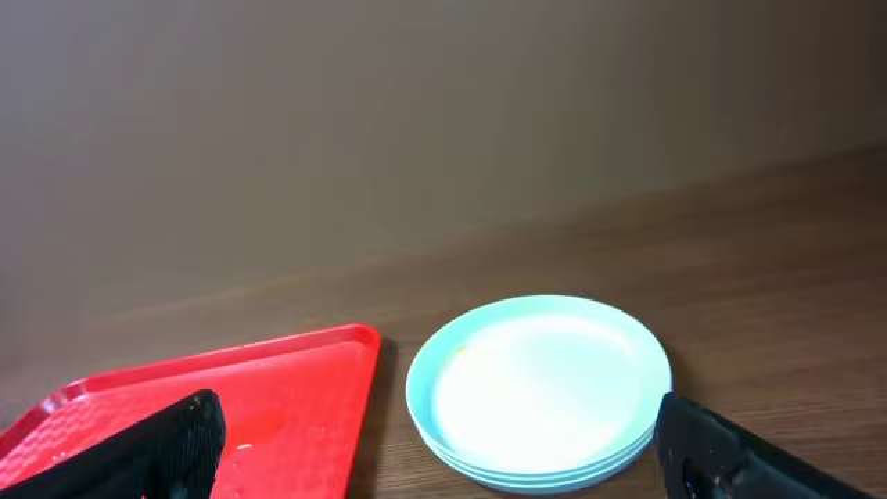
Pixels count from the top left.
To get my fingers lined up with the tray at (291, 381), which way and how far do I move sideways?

Left 0.142 m

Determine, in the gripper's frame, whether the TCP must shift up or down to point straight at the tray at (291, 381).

Down

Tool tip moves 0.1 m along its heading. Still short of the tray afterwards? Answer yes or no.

Yes

